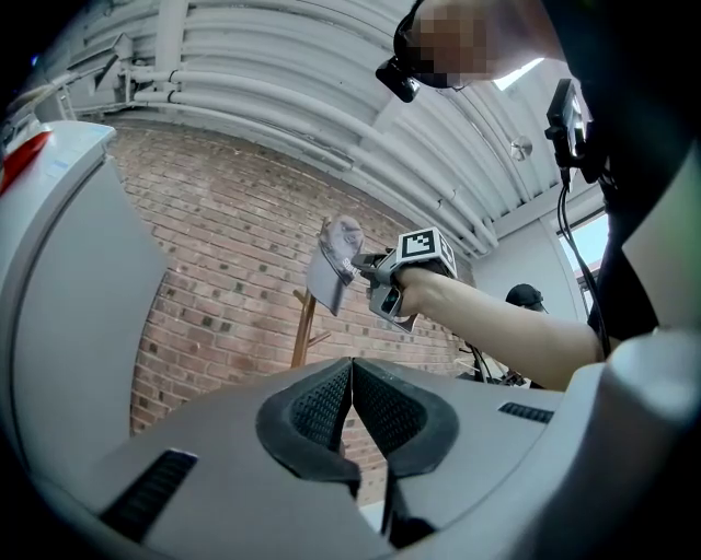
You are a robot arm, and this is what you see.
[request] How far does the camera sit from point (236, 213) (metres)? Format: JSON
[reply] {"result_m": 0.713}
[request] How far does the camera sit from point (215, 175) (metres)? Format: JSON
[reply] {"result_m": 0.704}
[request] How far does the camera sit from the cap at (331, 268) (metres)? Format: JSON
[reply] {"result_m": 0.349}
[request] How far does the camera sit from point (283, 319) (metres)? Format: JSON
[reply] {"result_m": 0.679}
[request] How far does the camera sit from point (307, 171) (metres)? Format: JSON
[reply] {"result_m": 1.063}
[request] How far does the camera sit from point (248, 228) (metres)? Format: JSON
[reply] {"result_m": 0.726}
